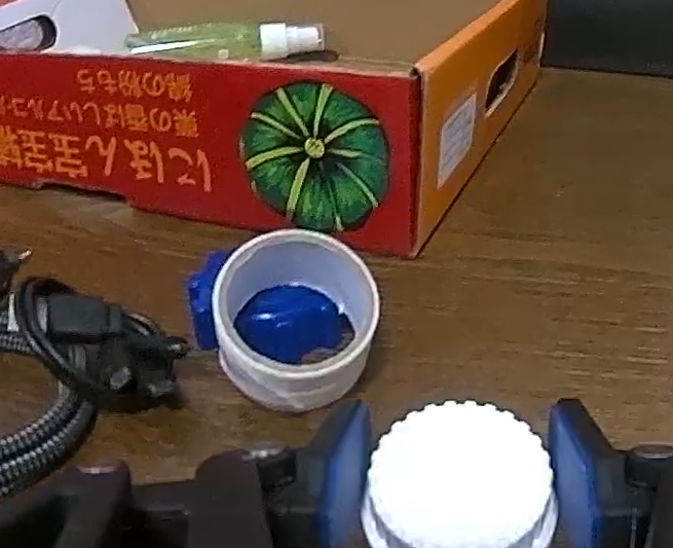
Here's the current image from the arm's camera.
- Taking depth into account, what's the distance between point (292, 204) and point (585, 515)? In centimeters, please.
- ~20.6 centimeters.
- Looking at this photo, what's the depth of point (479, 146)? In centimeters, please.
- ~33.2 centimeters.
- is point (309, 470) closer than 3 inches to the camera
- No.
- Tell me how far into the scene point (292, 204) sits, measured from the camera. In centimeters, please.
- ~28.7 centimeters.
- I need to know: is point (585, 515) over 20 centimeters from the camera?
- No.
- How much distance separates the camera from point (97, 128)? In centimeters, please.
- ~31.0 centimeters.
